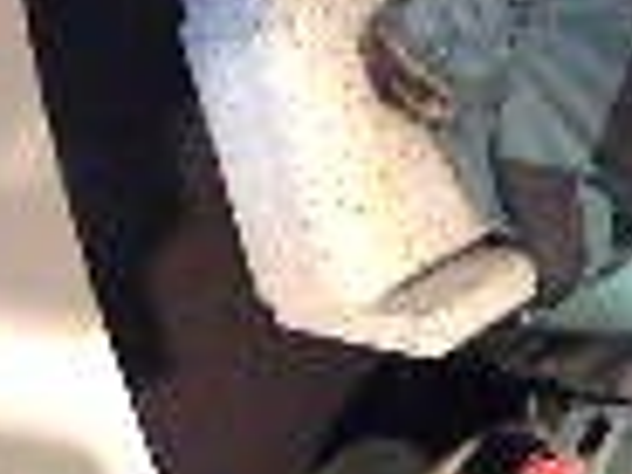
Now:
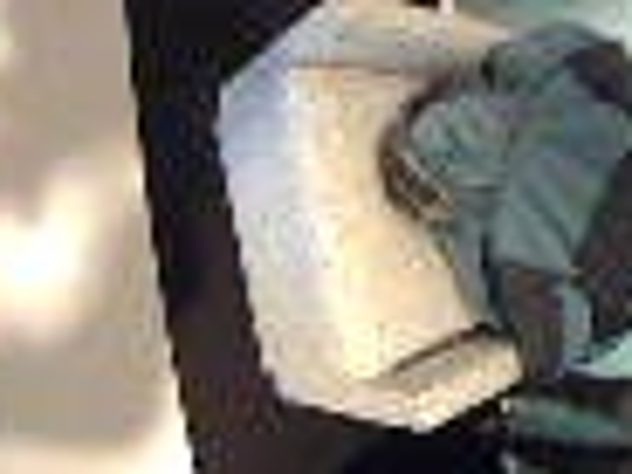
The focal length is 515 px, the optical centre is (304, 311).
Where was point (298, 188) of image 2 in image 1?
[279, 92]
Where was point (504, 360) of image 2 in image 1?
[519, 273]
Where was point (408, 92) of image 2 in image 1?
out of view
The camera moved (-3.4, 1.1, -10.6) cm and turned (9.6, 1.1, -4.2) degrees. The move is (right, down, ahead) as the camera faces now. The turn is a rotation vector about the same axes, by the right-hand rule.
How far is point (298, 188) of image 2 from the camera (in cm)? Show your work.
Match in image 1: (279, 92)
Lens distortion: too large to triangulate
Depth by eye ≈ 97.8 cm
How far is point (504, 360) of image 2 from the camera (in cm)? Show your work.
Match in image 1: (519, 273)
Lens distortion: too large to triangulate
Depth by eye ≈ 103.2 cm
